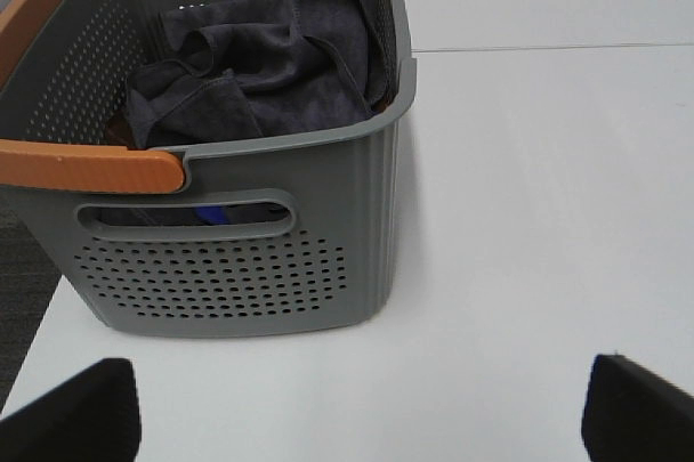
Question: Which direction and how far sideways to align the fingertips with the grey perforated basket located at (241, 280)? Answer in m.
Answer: left 0.075 m

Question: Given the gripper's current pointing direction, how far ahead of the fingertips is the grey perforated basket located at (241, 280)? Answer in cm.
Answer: 23.3 cm

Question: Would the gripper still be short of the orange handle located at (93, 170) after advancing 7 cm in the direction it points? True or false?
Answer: true

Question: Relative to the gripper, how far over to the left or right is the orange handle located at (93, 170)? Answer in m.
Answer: left 0.130 m

